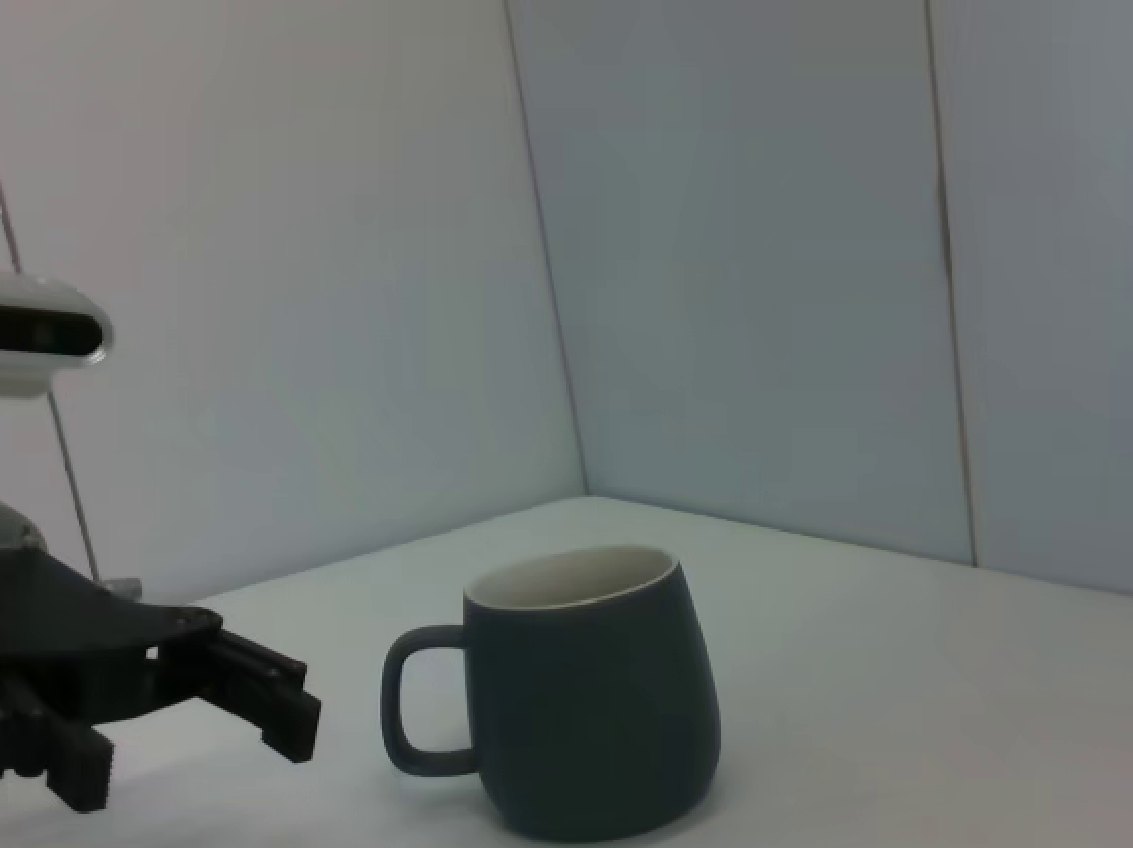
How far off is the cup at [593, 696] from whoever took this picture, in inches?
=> 17.0 in
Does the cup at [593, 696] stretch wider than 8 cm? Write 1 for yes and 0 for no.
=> 1
